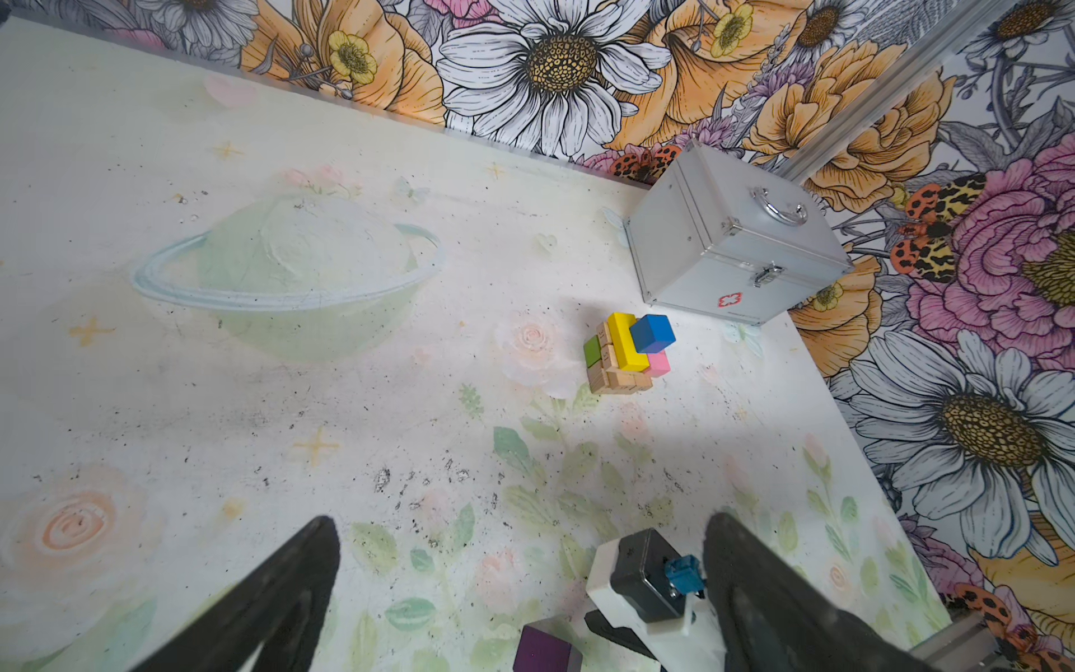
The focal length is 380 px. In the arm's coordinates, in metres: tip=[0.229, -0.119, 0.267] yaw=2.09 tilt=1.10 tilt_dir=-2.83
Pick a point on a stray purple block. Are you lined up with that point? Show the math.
Stray purple block: at (543, 645)
Where the gripper would land if lowered straight down: (392, 578)
Offset right in the picture ≈ 0.121 m
Offset up in the picture ≈ -0.043 m
Picture right, in the arm's axes = (cos(yaw), sin(yaw)) = (cos(2.09), sin(2.09)) = (-0.496, 0.868)
Picture up, in the arm's axes = (-sin(yaw), cos(yaw)) = (-0.868, -0.496)
Move = offset right × picture right + offset up × picture up = 0.121 × (-0.496, 0.868) + (-0.043) × (-0.868, -0.496) = (-0.023, 0.126) m
Target = tip + move = (0.229, -0.119) + (-0.023, 0.126) = (0.206, 0.007) m
Distance to move = √((-0.023)² + 0.126²) = 0.128 m
Lined up (within 0.02 m)? 0.128 ≥ 0.02, so no
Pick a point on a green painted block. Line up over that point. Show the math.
Green painted block: at (591, 348)
Where the gripper would land if lowered straight down: (392, 578)
Offset right in the picture ≈ 0.193 m
Offset up in the picture ≈ 0.223 m
Picture right, in the arm's axes = (cos(yaw), sin(yaw)) = (cos(2.09), sin(2.09)) = (-0.496, 0.868)
Picture up, in the arm's axes = (-sin(yaw), cos(yaw)) = (-0.868, -0.496)
Move = offset right × picture right + offset up × picture up = 0.193 × (-0.496, 0.868) + 0.223 × (-0.868, -0.496) = (-0.289, 0.057) m
Target = tip + move = (0.229, -0.119) + (-0.289, 0.057) = (-0.060, -0.062) m
Distance to move = √((-0.289)² + 0.057²) = 0.295 m
Already lined up (within 0.02 m)? 0.295 ≥ 0.02, so no
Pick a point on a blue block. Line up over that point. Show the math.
Blue block: at (651, 332)
Where the gripper would land if lowered straight down: (392, 578)
Offset right in the picture ≈ 0.210 m
Offset up in the picture ≈ 0.198 m
Picture right, in the arm's axes = (cos(yaw), sin(yaw)) = (cos(2.09), sin(2.09)) = (-0.496, 0.868)
Picture up, in the arm's axes = (-sin(yaw), cos(yaw)) = (-0.868, -0.496)
Move = offset right × picture right + offset up × picture up = 0.210 × (-0.496, 0.868) + 0.198 × (-0.868, -0.496) = (-0.276, 0.084) m
Target = tip + move = (0.229, -0.119) + (-0.276, 0.084) = (-0.047, -0.035) m
Distance to move = √((-0.276)² + 0.084²) = 0.288 m
Already lined up (within 0.02 m)? 0.288 ≥ 0.02, so no
